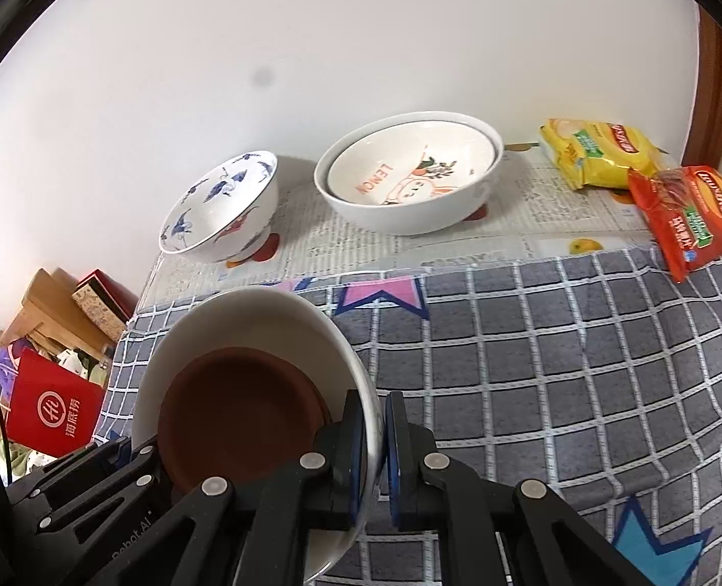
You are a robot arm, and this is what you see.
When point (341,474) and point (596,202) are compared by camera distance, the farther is point (596,202).
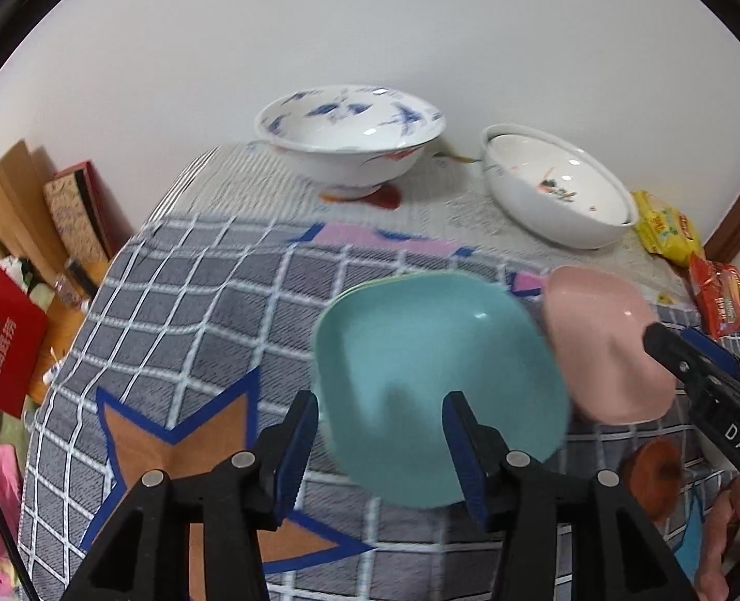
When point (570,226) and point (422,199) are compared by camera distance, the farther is point (422,199).
